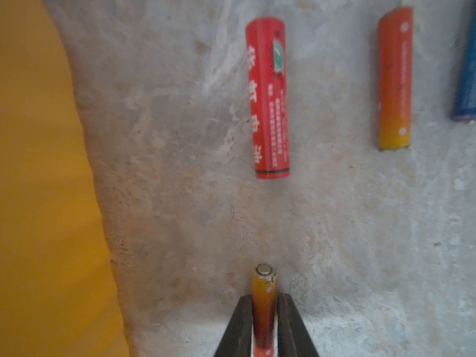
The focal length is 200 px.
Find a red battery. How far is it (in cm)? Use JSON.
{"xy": [266, 29], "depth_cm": 6.5}
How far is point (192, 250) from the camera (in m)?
0.092
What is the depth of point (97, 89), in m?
0.078
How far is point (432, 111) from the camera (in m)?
0.083
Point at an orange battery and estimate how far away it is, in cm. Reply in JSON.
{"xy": [395, 24], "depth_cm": 6.9}
